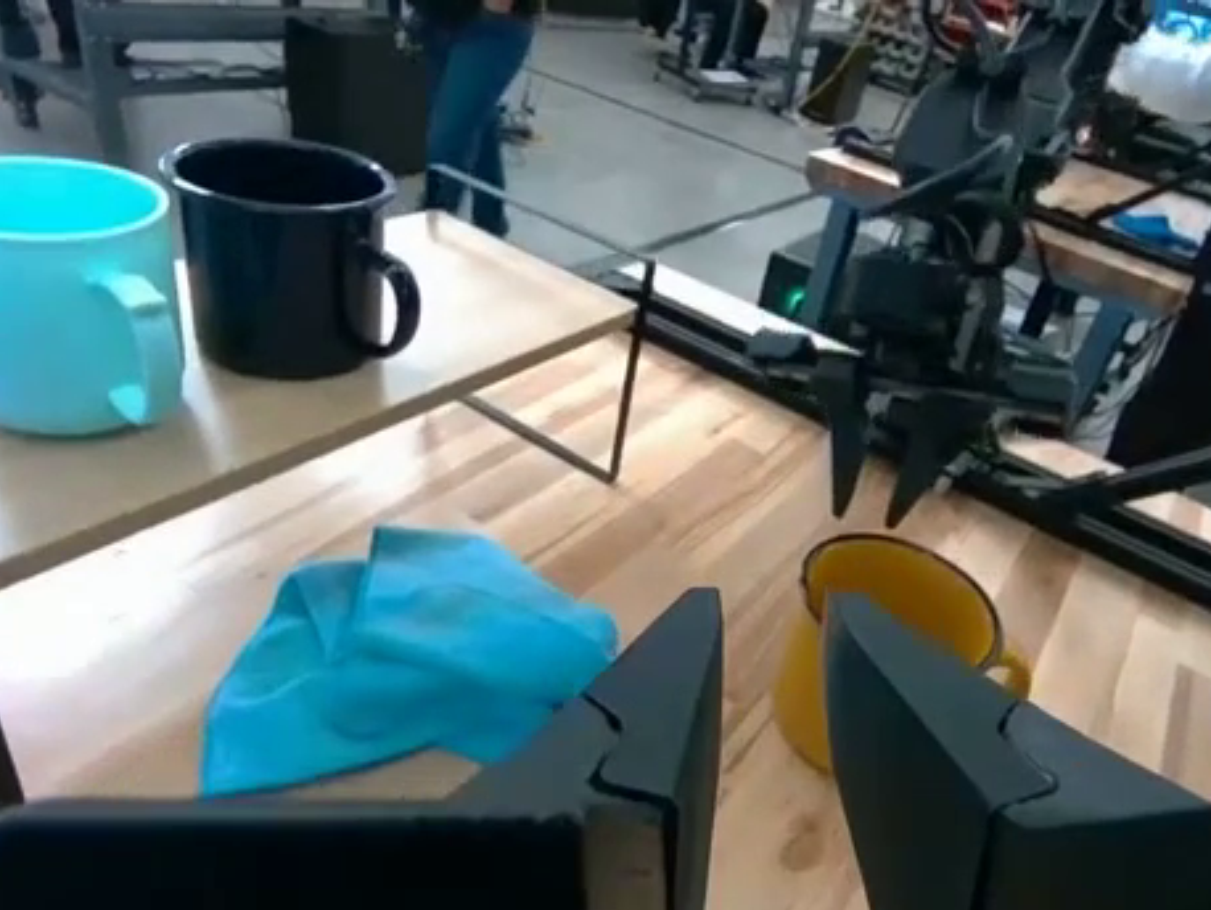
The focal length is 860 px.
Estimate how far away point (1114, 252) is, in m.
1.578
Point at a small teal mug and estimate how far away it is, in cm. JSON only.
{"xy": [17, 273], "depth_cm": 29.7}
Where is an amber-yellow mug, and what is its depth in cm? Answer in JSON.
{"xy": [879, 567], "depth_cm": 50.2}
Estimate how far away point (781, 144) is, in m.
5.142
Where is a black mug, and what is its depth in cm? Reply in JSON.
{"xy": [263, 321], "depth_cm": 39.3}
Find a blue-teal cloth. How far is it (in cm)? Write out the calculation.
Pixel: (421, 649)
Endpoints: (232, 670), (612, 622)
Apparent span = √((612 - 232)² + (670 - 622)²) = 383 px
Actual span ≈ 19.8 cm
Depth = focal length · actual span / apparent span = 860 · 19.8 / 383 = 44.5 cm
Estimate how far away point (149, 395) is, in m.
0.318
